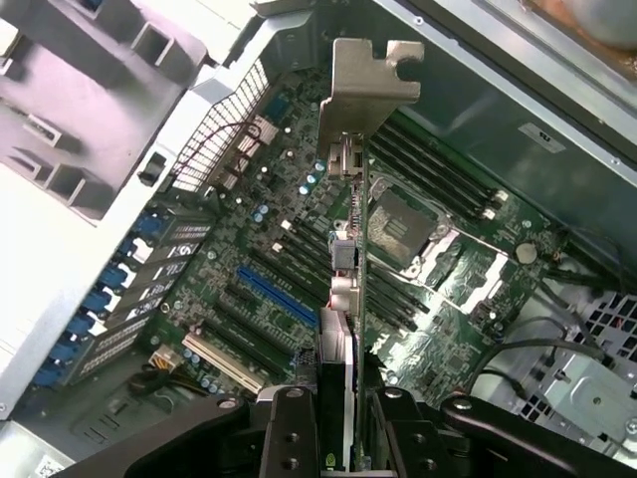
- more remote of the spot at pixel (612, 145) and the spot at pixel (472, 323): the spot at pixel (472, 323)
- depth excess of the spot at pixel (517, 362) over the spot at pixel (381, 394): 281 mm
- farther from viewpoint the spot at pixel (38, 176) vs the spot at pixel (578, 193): the spot at pixel (38, 176)
